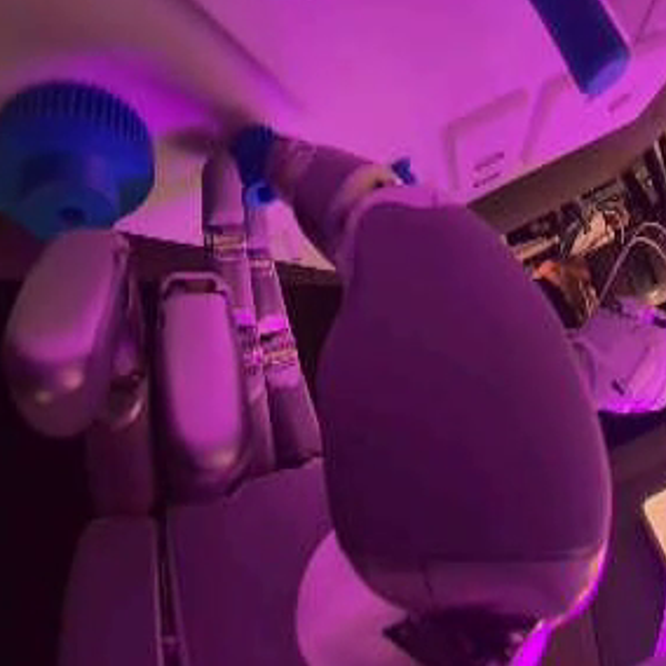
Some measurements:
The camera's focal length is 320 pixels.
line length the blue toothed wheel near x=69, y=155 to the longer blue cylinder near x=568, y=10 - 136 millimeters
pixel x=374, y=17 z-depth - 71 millimeters
pixel x=148, y=26 distance to camera - 53 millimeters
the longer blue cylinder near x=568, y=10 depth from viewpoint - 47 millimeters
the blue toothed wheel near x=69, y=155 distance to camera - 64 millimeters
pixel x=374, y=1 depth from viewpoint - 65 millimeters
range to pixel x=123, y=205 - 95 millimeters
est. distance pixel x=245, y=48 to pixel x=148, y=26 - 26 millimeters
